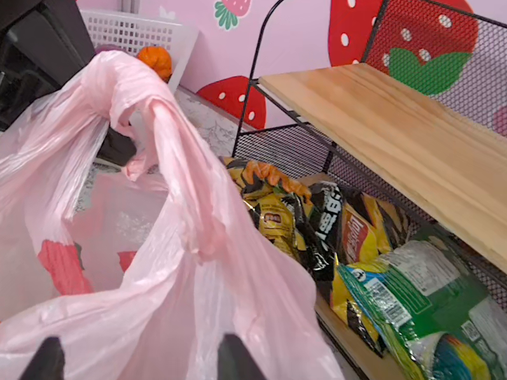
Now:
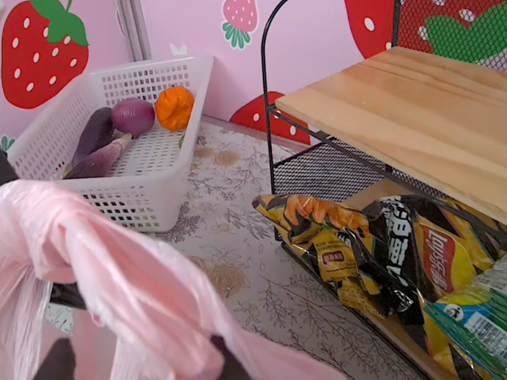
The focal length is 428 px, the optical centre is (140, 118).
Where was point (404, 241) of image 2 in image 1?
[333, 216]
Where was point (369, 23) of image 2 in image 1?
[345, 39]
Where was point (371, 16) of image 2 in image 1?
[348, 33]
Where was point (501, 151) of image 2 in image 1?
[429, 158]
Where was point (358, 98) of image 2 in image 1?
[328, 94]
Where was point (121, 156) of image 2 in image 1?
hidden
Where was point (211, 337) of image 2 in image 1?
moved
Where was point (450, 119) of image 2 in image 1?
[396, 128]
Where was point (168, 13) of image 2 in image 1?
out of view
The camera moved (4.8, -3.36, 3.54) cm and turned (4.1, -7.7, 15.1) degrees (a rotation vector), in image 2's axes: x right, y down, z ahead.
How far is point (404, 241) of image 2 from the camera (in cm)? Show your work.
In image 1: (333, 216)
Lens distortion: small, but non-square pixels can throw off triangulation
Depth by eye ≈ 33.3 cm
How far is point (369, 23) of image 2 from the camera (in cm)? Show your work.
In image 1: (345, 39)
Lens distortion: small, but non-square pixels can throw off triangulation
Depth by eye ≈ 51.1 cm
